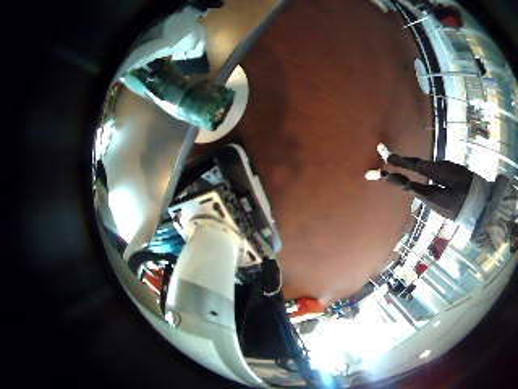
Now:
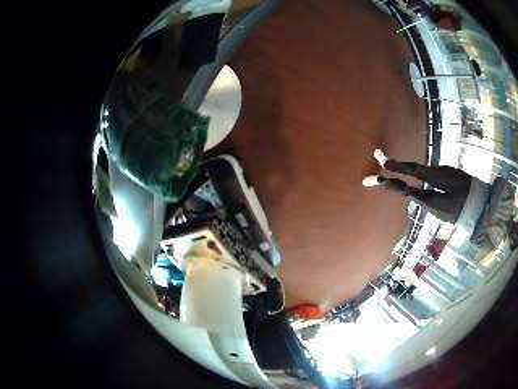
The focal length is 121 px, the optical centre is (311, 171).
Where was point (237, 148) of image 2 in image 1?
[243, 139]
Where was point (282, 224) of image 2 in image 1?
[285, 214]
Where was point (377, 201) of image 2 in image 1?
[379, 195]
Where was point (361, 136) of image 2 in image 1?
[365, 131]
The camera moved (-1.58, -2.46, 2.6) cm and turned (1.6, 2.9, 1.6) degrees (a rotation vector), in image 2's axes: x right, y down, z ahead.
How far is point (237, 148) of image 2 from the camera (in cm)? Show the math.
In image 1: (243, 139)
Lens distortion: too large to triangulate
Depth ≈ 42.5 cm
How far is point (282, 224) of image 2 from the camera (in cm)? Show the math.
In image 1: (285, 214)
Lens distortion: small
Without the rotation = (285, 214) rotated by (-1.6, -2.9, -1.6) degrees = (279, 219)
Disparity in y = 219 - 224 = -5 px, too small to triangulate
Depth ≈ 61.4 cm
